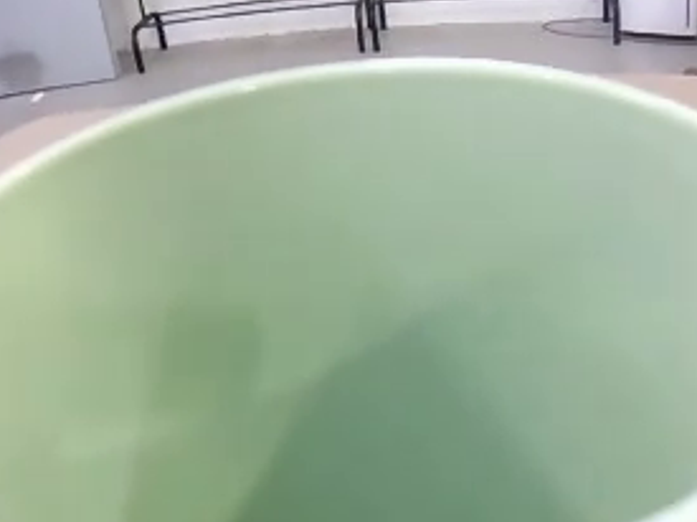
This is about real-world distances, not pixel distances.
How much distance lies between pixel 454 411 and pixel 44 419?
5.5cm

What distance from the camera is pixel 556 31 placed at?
3.84 m

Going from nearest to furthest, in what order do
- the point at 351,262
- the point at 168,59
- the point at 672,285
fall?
1. the point at 672,285
2. the point at 351,262
3. the point at 168,59

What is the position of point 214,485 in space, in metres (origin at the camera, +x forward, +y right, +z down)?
(0.120, -0.018, 0.030)

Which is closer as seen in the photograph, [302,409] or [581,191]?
[581,191]

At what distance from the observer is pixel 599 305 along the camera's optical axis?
0.344ft

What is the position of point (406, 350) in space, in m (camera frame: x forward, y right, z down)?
(0.120, 0.008, 0.012)

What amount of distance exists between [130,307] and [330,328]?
27 mm

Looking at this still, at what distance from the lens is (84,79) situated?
156.34 inches

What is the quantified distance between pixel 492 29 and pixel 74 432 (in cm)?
400.6

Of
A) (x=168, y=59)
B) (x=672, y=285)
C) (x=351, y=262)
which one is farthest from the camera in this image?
(x=168, y=59)

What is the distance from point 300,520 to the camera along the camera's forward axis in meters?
0.13

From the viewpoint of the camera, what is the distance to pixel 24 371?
94mm

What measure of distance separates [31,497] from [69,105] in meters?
3.88

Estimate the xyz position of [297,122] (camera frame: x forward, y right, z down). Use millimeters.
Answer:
(111, -6, -17)

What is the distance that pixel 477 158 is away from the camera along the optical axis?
0.356 ft

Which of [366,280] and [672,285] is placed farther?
[366,280]

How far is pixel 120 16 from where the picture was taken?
13.076ft

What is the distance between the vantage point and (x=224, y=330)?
0.380ft

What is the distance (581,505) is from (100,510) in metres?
0.06

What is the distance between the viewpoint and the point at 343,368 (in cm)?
12.2

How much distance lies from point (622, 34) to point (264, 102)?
3926 mm

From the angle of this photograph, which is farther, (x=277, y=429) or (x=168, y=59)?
(x=168, y=59)
